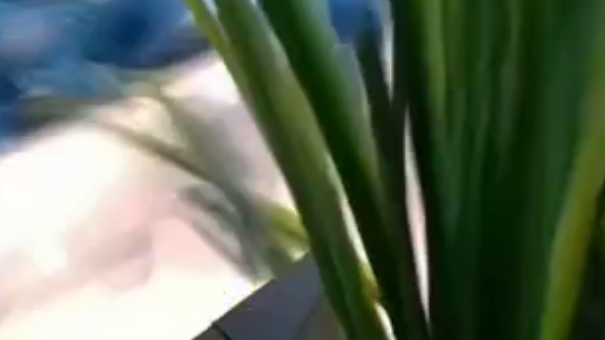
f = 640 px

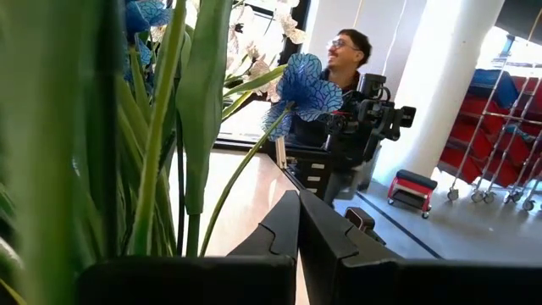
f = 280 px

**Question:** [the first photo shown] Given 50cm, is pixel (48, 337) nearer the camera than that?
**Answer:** yes

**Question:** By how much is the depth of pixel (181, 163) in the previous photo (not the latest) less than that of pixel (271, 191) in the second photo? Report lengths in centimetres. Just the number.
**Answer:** 20.4

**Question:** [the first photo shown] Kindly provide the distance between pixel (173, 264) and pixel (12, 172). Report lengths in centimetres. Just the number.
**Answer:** 13.3

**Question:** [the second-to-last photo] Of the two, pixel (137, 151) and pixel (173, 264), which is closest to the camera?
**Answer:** pixel (173, 264)

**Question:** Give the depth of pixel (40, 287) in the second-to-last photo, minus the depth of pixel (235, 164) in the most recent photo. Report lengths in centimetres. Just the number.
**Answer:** -38.6

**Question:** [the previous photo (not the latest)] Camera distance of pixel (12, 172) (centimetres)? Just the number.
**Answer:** 39.7

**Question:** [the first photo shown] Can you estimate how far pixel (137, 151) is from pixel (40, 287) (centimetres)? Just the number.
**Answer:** 11.4

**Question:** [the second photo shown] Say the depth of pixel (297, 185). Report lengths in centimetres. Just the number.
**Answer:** 67.0

